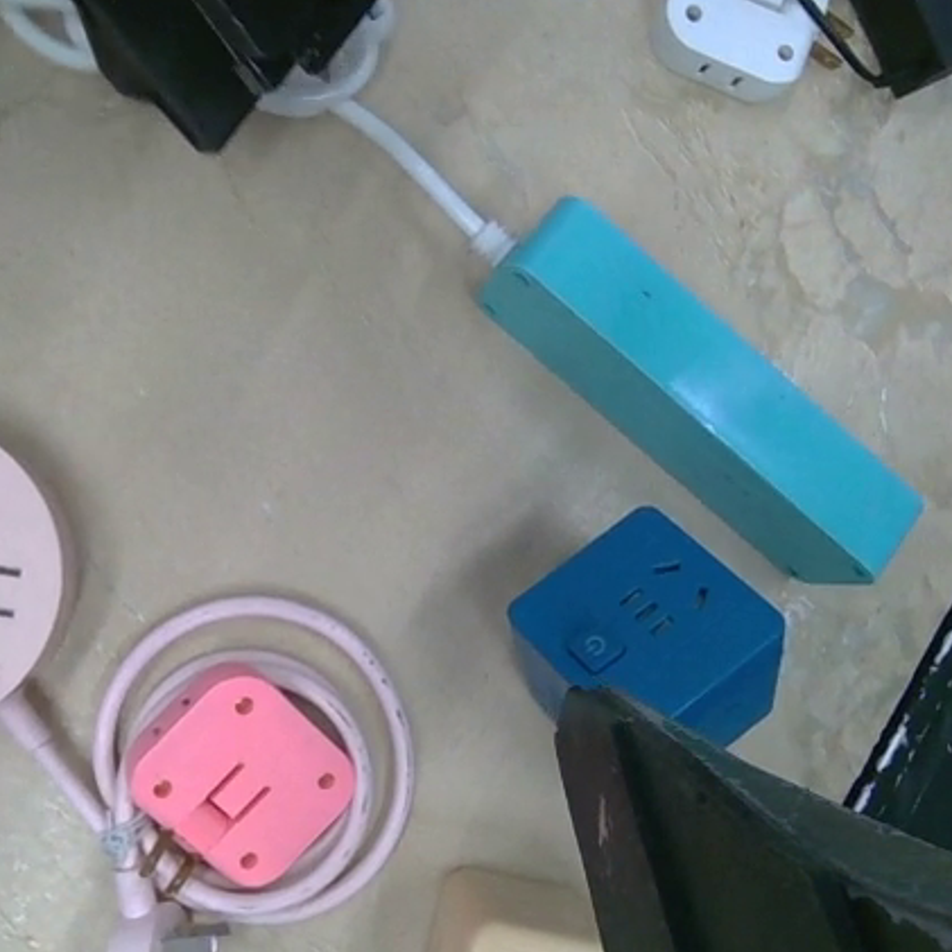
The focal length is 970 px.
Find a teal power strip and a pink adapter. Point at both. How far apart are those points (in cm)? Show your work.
Teal power strip: at (584, 299), depth ≈ 29.3 cm
Pink adapter: at (238, 774), depth ≈ 30.7 cm
Offset in the image plane ≈ 18.1 cm
Depth offset = 30.7 - 29.3 = 1.4 cm
Straight-line distance = √(offset in the image plane² + depth offset²) = √(18.1² + 1.4²) = 18.2 cm
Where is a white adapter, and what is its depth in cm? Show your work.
Position in the image: (717, 55)
Edges: (654, 47), (810, 47)
Size in pixels = 810 - 654 = 156 px
Actual size ≈ 5.4 cm
Distance from the camera = focal length · actual size / size in pixels = 970 · 5.4 / 156 = 33.6 cm
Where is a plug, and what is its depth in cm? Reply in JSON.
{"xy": [157, 944], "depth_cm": 30.1}
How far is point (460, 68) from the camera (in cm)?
34.5
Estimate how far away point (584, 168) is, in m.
0.35
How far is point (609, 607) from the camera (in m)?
0.29
